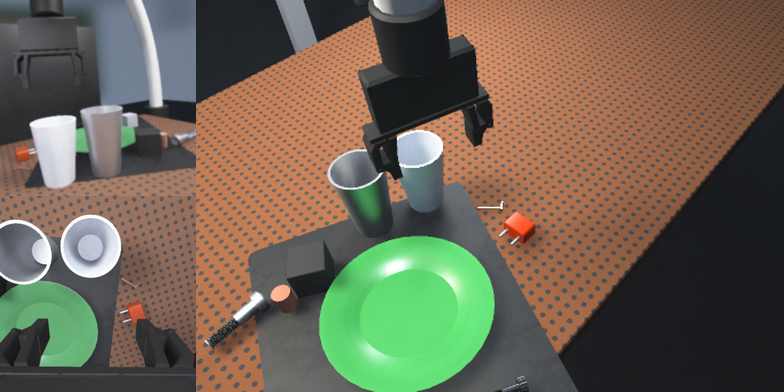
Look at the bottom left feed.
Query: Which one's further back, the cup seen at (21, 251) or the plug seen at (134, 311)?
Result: Looks like the plug.
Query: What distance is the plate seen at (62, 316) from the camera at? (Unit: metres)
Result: Roughly 0.30 m from the viewpoint.
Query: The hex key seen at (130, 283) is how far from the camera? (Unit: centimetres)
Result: 29 cm, roughly.
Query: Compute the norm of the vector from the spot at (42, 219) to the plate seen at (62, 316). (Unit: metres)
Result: Around 0.17 m.
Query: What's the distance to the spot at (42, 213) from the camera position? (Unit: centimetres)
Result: I'd say 25 cm.
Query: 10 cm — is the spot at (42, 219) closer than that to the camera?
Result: no
